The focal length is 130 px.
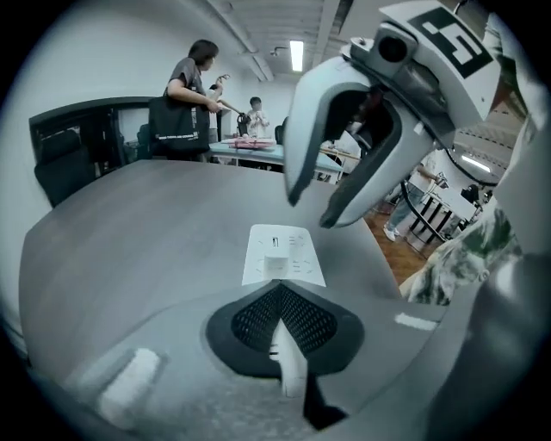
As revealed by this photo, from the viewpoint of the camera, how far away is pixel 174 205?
0.744 ft

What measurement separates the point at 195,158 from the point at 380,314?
1.126 meters

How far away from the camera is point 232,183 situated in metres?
0.345

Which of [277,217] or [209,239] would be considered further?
[277,217]

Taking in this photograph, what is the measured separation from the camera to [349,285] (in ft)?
0.474

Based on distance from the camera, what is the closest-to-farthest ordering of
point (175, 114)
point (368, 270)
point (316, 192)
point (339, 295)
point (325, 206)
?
point (339, 295) < point (368, 270) < point (325, 206) < point (316, 192) < point (175, 114)

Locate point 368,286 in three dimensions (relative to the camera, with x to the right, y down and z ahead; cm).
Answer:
(12.8, 9.4, 14.5)

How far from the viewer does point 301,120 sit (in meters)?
0.073

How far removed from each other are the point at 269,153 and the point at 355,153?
373.4 cm

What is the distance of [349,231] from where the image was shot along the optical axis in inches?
9.62

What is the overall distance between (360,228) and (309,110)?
0.867 ft

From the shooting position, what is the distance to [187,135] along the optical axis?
24.68 inches

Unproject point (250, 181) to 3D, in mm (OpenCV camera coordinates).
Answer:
(-77, -111, 373)

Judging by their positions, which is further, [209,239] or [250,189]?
[250,189]

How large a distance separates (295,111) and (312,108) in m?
0.012

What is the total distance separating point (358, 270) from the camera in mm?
166

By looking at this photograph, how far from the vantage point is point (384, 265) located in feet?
0.580
